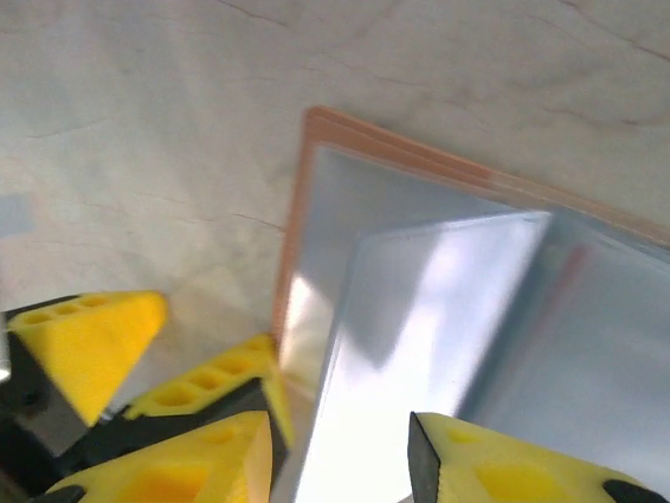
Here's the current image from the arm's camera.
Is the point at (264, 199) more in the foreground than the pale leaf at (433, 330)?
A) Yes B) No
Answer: B) No
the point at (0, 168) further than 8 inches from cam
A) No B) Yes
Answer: B) Yes
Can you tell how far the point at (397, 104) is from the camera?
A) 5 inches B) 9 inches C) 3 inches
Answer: A) 5 inches
